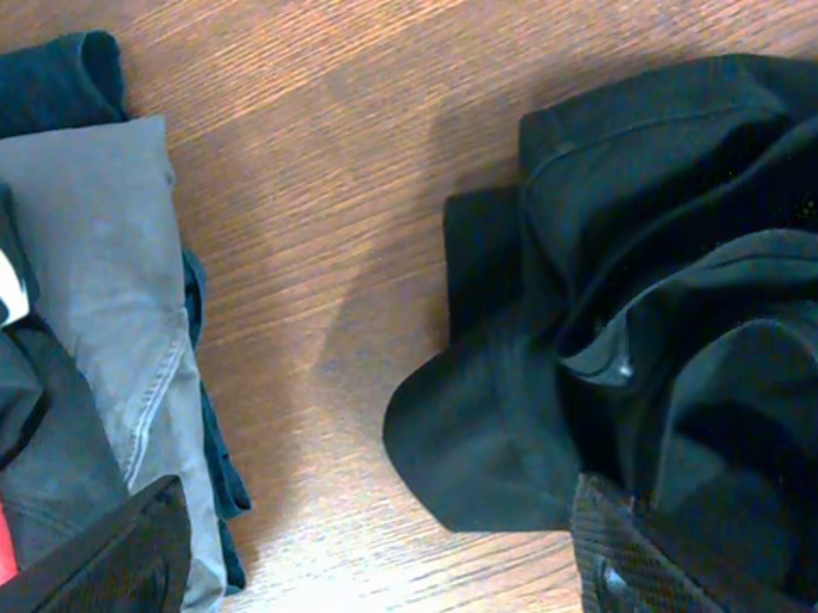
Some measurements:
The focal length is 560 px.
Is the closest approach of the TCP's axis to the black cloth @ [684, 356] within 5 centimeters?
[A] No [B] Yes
[A]
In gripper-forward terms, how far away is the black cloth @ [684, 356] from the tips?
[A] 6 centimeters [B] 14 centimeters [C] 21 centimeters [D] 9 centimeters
[D]
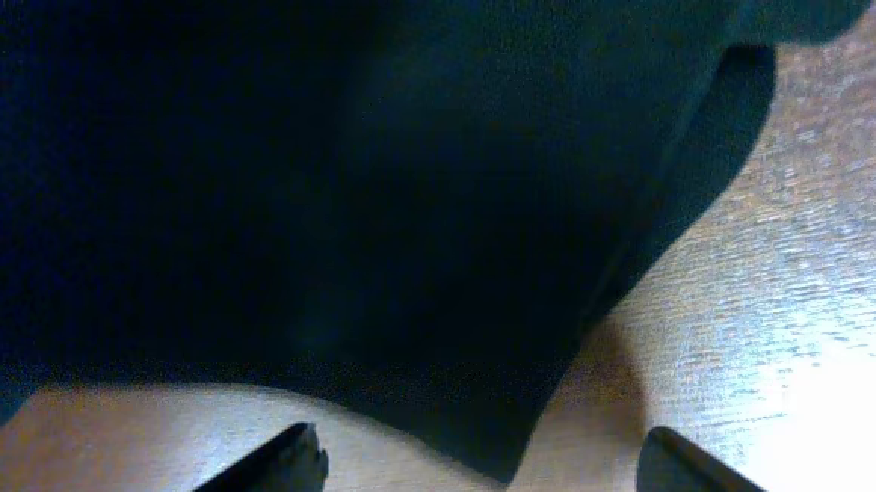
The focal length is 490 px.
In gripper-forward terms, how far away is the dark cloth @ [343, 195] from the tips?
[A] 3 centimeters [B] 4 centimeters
[A]
